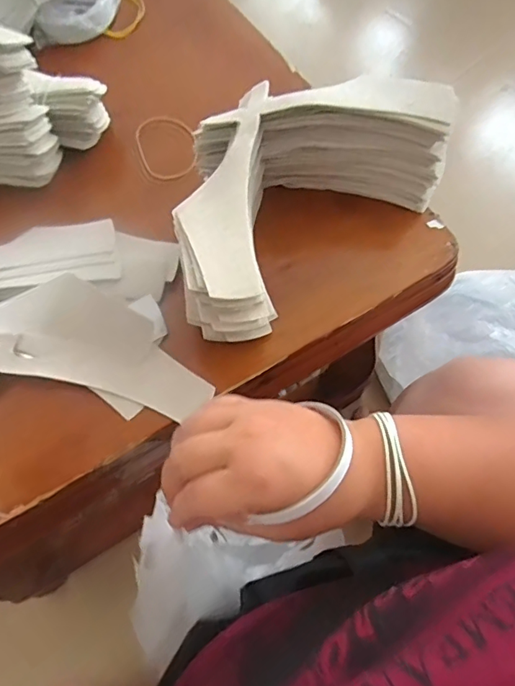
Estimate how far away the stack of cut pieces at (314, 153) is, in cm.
44.1
